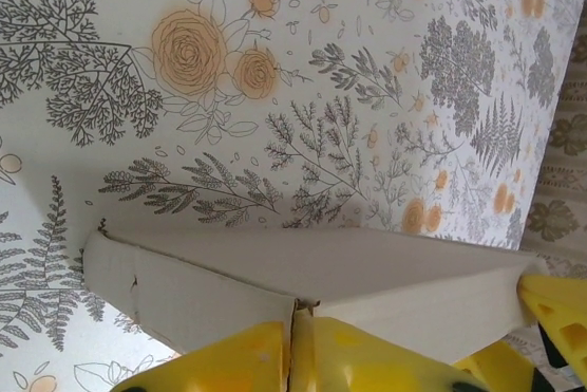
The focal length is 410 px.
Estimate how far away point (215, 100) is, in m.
0.21
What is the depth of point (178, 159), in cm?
20.5
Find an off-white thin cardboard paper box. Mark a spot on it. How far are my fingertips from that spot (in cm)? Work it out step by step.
Where the fingertips would meet: pixel (298, 340), depth ≈ 9.4 cm
Off-white thin cardboard paper box: pixel (440, 299), depth ≈ 13.7 cm
Ahead = object depth - fingertip depth = 13.7 - 9.4 = 4.3 cm
Right of the fingertips ≈ 4.8 cm
Down from the fingertips ≈ 0.2 cm
Distance = √(ahead² + right² + down²) = √(4.3² + 4.8² + 0.2²) = 6.4 cm
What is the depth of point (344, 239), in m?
0.22
